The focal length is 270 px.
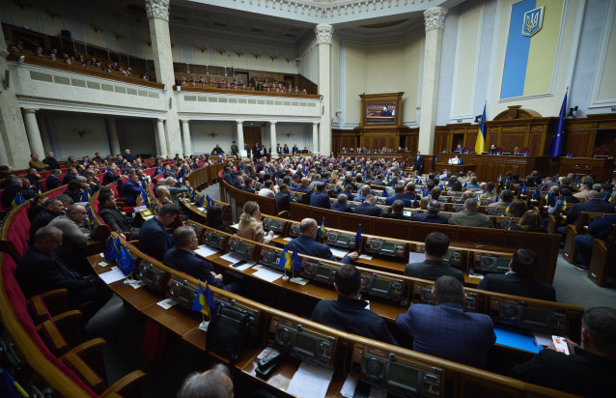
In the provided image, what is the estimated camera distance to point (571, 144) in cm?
1033

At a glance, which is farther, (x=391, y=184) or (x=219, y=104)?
(x=219, y=104)

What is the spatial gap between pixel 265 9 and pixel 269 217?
15.8m

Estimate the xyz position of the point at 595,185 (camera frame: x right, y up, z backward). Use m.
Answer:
(6.06, 0.27, -5.75)

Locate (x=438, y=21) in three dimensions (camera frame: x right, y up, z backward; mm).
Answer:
(7125, 9672, -14769)

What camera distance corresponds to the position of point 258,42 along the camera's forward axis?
791 inches

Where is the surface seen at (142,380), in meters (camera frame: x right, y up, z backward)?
(-1.08, -1.18, -1.76)

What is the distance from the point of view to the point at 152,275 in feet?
9.08

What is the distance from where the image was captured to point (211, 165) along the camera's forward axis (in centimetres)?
1296

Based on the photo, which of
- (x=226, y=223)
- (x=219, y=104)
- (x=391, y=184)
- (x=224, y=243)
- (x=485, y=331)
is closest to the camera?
(x=485, y=331)

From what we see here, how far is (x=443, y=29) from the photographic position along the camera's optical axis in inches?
592

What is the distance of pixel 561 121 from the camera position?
33.7ft

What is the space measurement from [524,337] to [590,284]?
10.8 feet

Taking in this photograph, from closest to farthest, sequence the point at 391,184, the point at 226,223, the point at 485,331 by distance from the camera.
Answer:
the point at 485,331 < the point at 226,223 < the point at 391,184

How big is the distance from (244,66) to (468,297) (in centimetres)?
2164

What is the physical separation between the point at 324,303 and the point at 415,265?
3.73 ft

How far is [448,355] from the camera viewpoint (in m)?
1.70

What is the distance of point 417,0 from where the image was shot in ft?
49.1

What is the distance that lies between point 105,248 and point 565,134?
1464 centimetres

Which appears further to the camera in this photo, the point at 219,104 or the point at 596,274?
the point at 219,104

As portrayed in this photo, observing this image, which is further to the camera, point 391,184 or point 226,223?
point 391,184

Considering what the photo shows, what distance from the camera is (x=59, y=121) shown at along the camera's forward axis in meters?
12.5

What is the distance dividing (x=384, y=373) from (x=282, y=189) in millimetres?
5036
